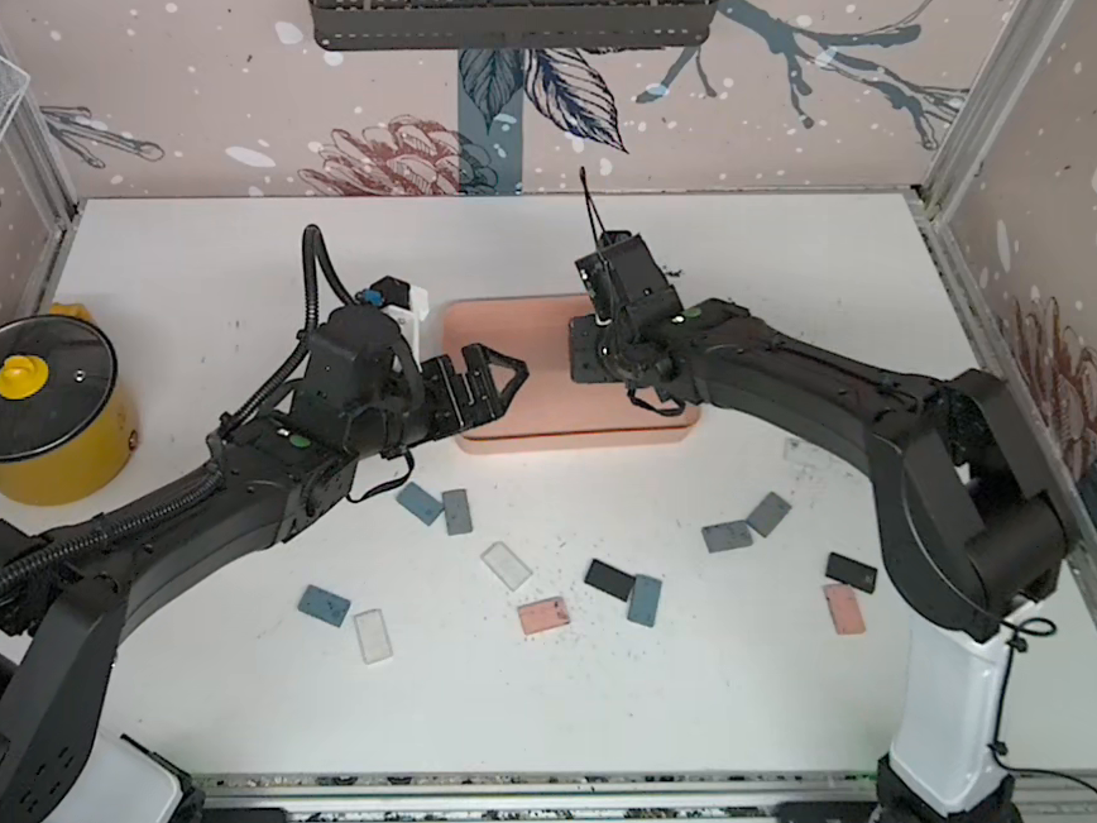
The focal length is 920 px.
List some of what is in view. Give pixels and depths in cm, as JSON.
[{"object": "white eraser", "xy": [513, 572], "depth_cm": 90.1}, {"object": "black eraser", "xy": [602, 577], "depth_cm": 90.1}, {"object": "pink eraser", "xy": [549, 613], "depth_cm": 87.0}]
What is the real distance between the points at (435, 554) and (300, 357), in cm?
33.4
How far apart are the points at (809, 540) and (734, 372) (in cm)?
37.9
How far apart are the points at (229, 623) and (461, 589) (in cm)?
22.6
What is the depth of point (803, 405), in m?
0.60
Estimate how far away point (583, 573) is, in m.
0.90
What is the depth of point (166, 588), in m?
0.52
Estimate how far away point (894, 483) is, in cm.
52.0
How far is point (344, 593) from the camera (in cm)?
89.1
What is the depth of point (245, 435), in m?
0.65
